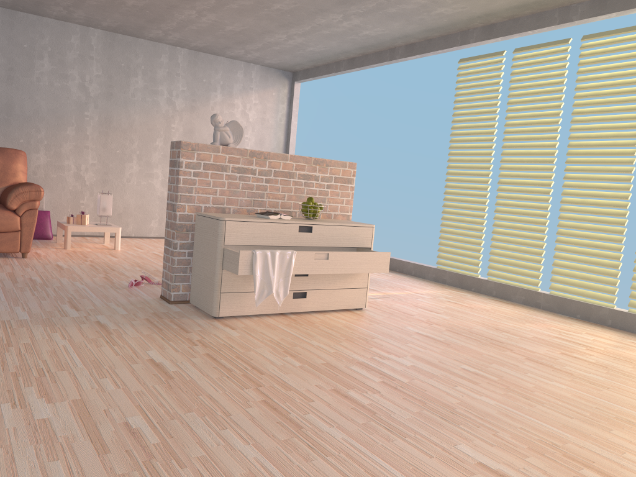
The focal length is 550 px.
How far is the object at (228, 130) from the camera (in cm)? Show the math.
Edges: (217, 113), (217, 145)
Real size ≈ 21.4 cm
Size in the image = 145 - 113 = 32 px
Depth = focal length · real size / size in the image = 550 · 21.4 / 32 = 367.8 cm
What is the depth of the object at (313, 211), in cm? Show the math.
Edges: (300, 209), (323, 209)
Real size ≈ 15.8 cm
Size in the image = 323 - 300 = 23 px
Depth = focal length · real size / size in the image = 550 · 15.8 / 23 = 377.8 cm
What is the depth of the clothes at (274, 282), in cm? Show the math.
Edges: (278, 249), (279, 307)
Real size ≈ 33.6 cm
Size in the image = √((279 - 278)² + (307 - 249)²) = 58 px
Depth = focal length · real size / size in the image = 550 · 33.6 / 58 = 318.6 cm
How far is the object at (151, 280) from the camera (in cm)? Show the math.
Edges: (140, 274), (161, 284)
Real size ≈ 17.9 cm
Size in the image = √((161 - 140)² + (284 - 274)²) = 23 px
Depth = focal length · real size / size in the image = 550 · 17.9 / 23 = 428.0 cm
